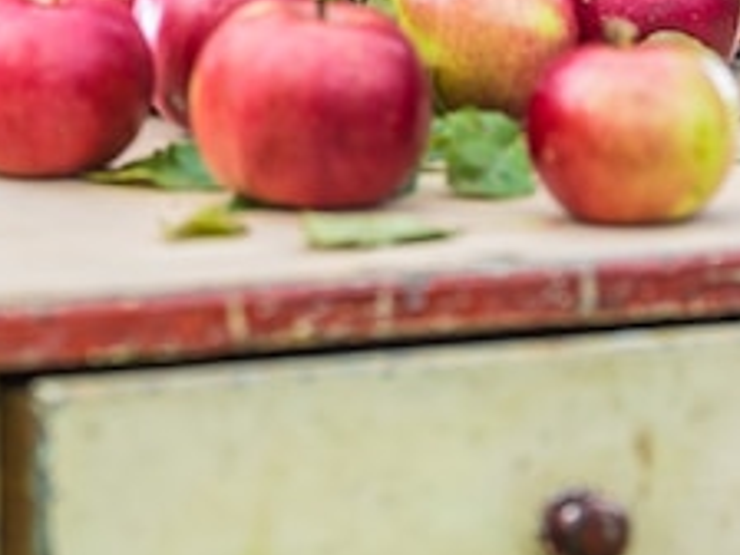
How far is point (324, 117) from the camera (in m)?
2.20
